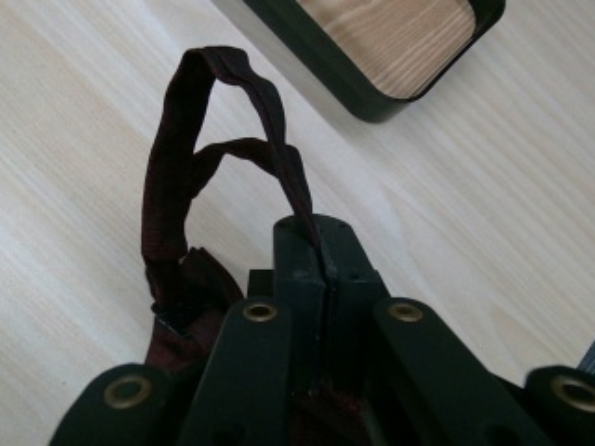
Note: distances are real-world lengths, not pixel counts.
The spot at (62, 255) lies at a distance from the spot at (577, 73) of about 0.31 m.
The spot at (62, 255) sits 0.17 m from the camera.
The camera depth at the spot at (514, 242) is 0.23 m.
The picture puts the spot at (378, 225) at a depth of 0.21 m.
The range from the camera to the spot at (361, 116) is 0.21 m.
The range from the camera to the spot at (499, 145) is 0.24 m.
The spot at (577, 73) has a depth from the camera of 0.26 m.
